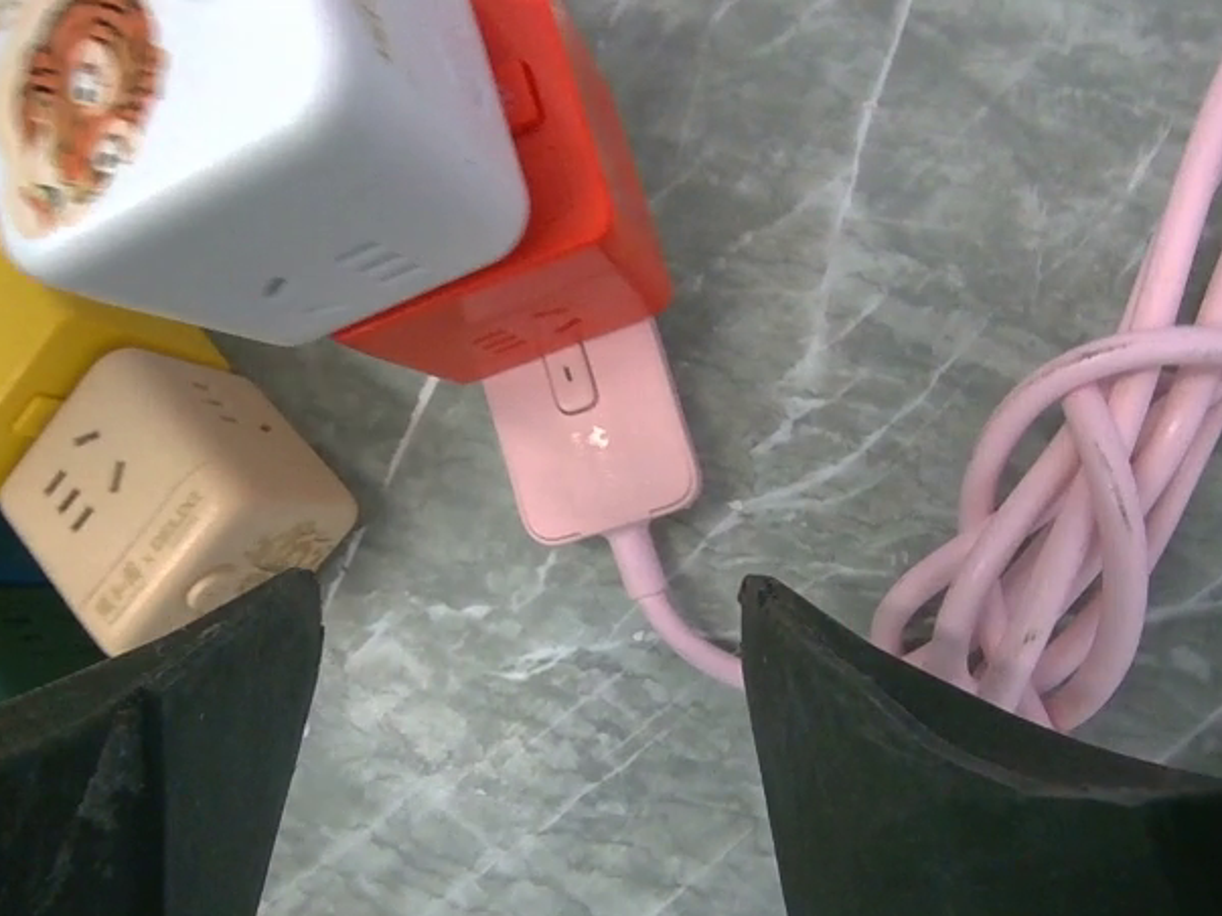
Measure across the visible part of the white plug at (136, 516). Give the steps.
Actual size ≈ 7.0 cm
Opposite edges: (52, 580), (278, 411)
Size in pixels = √((278 − 52)² + (580 − 411)²) = 282 px
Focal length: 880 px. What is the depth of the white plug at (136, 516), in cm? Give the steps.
Distance from the camera = focal length × actual size / size in pixels = 880 × 7.0 / 282 = 21.8 cm
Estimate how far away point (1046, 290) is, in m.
0.211
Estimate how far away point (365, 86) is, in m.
0.101
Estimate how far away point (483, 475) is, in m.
0.246
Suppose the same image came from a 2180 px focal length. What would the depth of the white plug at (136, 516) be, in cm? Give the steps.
Distance from the camera = focal length × actual size / size in pixels = 2180 × 7.0 / 282 = 54.1 cm
